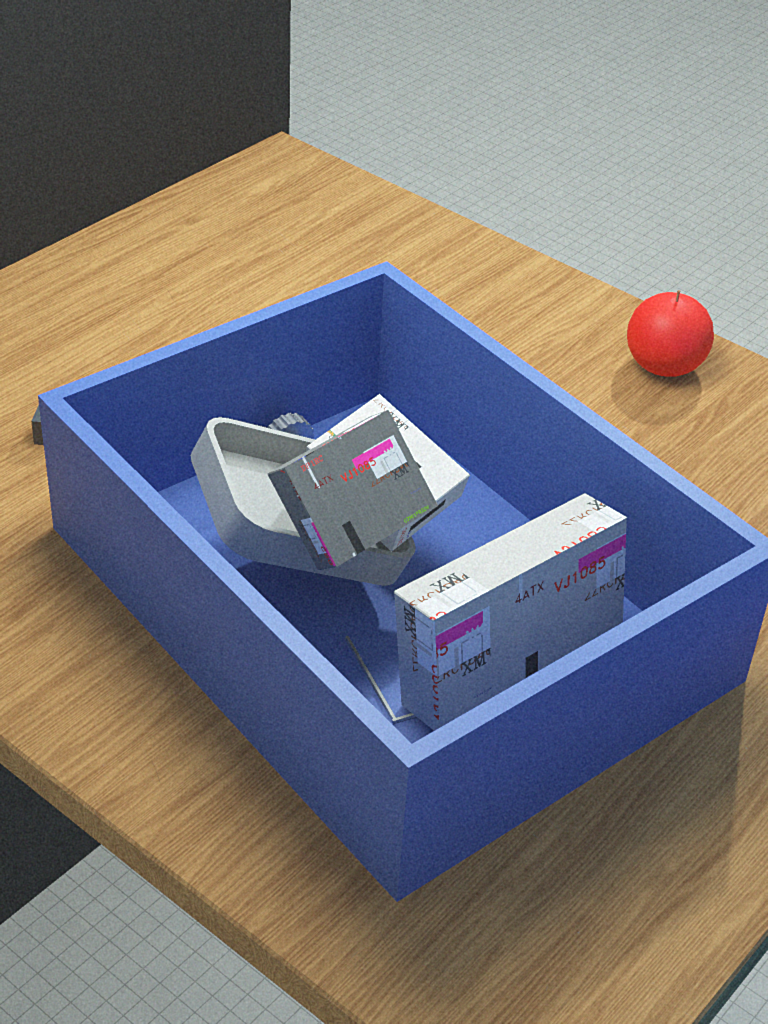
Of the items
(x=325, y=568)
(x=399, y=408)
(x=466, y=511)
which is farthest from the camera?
(x=399, y=408)

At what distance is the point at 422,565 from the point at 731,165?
2.464m

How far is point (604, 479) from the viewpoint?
1.109 metres

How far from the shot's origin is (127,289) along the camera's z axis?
141.0cm

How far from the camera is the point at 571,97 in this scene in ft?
11.789

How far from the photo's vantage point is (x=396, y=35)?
3791 millimetres

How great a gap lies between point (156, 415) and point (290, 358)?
11.8cm

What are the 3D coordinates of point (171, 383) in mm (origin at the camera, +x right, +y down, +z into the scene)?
(-151, -91, 1150)

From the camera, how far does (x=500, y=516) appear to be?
1.201 metres

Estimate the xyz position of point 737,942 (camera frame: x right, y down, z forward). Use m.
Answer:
(0.203, 0.248, 0.932)

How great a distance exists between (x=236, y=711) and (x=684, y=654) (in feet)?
0.929

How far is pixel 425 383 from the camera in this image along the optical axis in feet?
4.072

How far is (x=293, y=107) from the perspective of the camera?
3.497m

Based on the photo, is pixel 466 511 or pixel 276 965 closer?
pixel 276 965

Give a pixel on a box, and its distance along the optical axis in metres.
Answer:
[353, 490], 1.023 metres

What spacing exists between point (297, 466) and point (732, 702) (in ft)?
1.084

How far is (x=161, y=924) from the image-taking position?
192.4cm

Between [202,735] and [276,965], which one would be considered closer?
[276,965]
